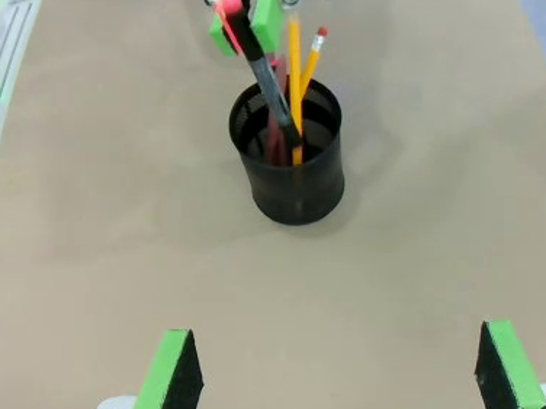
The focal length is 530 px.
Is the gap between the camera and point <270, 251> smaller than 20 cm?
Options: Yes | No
No
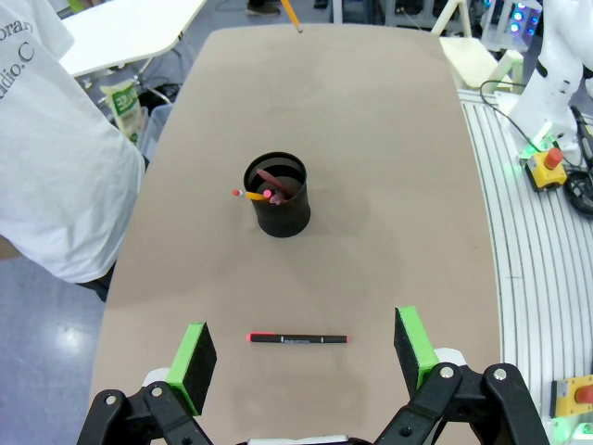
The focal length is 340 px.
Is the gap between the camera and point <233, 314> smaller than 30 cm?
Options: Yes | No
No
